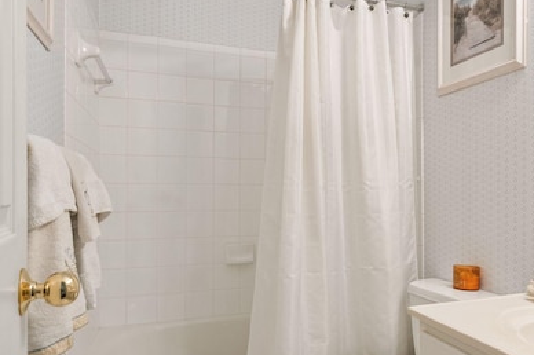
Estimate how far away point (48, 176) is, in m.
0.863
